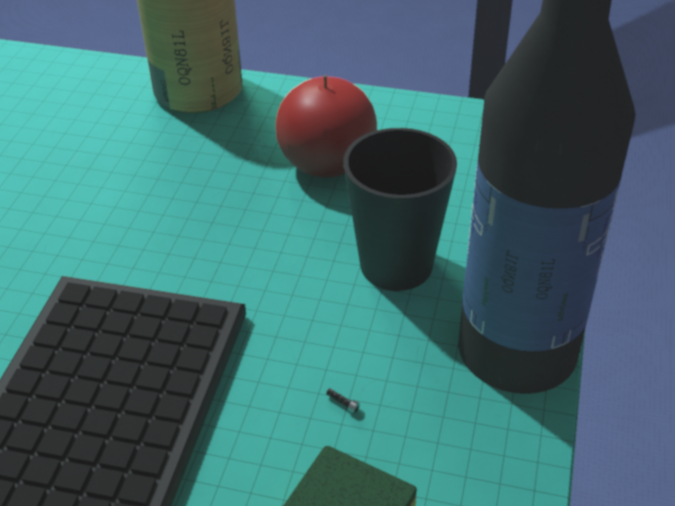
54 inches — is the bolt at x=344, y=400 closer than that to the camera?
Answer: yes
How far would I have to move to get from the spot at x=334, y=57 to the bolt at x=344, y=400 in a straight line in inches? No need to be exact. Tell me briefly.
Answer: Straight line: 77 inches.
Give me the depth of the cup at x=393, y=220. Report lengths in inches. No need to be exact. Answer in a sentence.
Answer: Its depth is about 24 inches.
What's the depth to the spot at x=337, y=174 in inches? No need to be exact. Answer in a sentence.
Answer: The spot at x=337, y=174 sits about 29 inches away.
